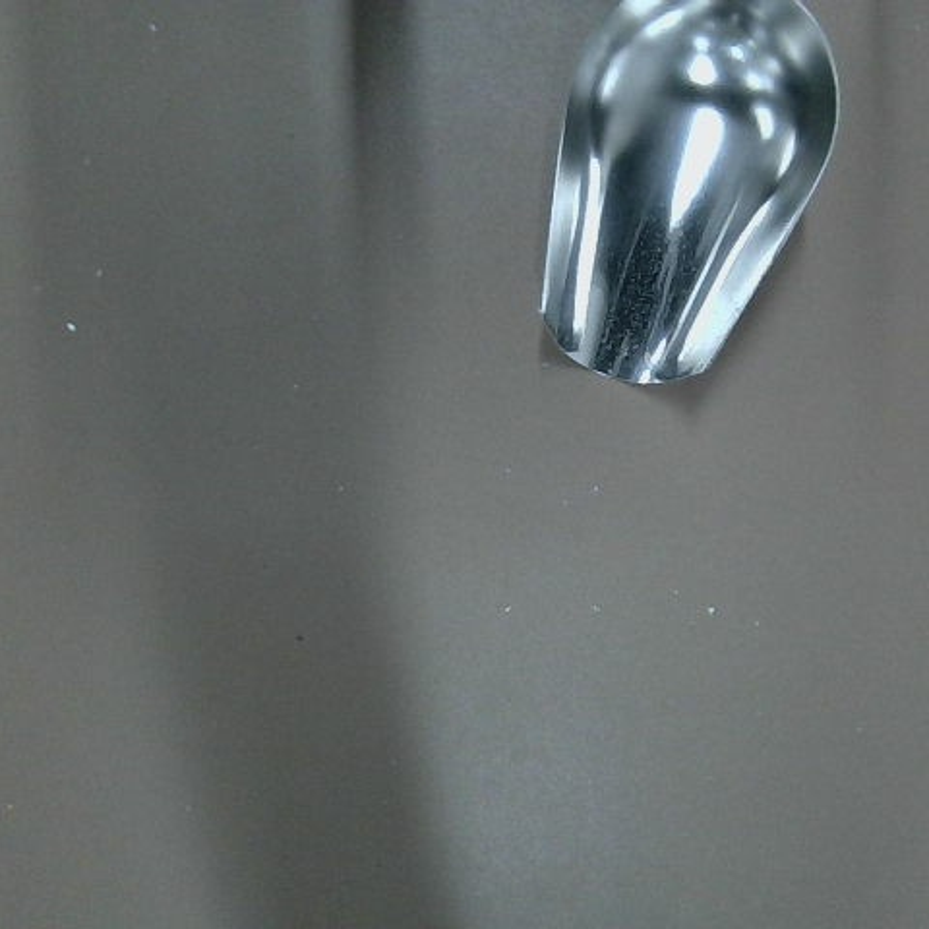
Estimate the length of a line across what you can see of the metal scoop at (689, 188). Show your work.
Actual span ≈ 9.6 cm
Endpoints: (554, 172), (807, 203)
Span in the image = sqrt((807 - 554)^2 + (203 - 172)^2) = 255 px
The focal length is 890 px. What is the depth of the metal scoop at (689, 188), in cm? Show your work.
Distance = focal length * actual span / span in the image = 890 * 9.6 / 255 = 33.5 cm
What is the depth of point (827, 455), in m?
0.37
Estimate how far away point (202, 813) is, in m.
0.36
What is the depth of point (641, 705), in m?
0.37
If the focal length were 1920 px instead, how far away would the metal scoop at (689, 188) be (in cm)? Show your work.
Distance = focal length * actual span / span in the image = 1920 * 9.6 / 255 = 72.3 cm
